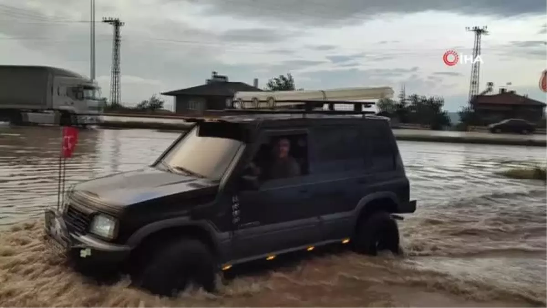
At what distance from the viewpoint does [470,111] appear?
6406 cm

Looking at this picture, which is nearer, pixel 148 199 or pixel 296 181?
pixel 148 199

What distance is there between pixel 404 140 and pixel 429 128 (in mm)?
23867

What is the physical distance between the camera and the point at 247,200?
5816 mm

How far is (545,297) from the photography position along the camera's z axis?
655 cm

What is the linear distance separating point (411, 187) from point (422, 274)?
804 cm

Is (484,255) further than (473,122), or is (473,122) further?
(473,122)

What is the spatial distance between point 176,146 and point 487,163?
18.0 m

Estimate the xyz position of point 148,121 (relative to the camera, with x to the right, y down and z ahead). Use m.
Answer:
(-9.45, -2.48, 45.62)

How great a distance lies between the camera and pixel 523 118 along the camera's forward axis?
6675 cm

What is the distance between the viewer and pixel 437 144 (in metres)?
32.8

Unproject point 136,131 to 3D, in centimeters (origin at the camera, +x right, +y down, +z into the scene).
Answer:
(-764, -124, 3359)

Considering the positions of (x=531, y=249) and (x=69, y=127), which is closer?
(x=69, y=127)

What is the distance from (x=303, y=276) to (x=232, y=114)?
197 cm

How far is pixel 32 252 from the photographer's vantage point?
262 inches

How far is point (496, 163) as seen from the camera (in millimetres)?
22547

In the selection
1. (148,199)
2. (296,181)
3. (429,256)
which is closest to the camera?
(148,199)

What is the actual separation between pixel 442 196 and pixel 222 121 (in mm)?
8798

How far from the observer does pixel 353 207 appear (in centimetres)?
701

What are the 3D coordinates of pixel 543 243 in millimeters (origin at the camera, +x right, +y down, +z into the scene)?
(4167, 1378, 9320)

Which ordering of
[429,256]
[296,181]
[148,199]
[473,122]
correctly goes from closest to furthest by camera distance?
[148,199]
[296,181]
[429,256]
[473,122]

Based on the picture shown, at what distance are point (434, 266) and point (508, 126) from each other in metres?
47.1

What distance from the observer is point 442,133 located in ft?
150
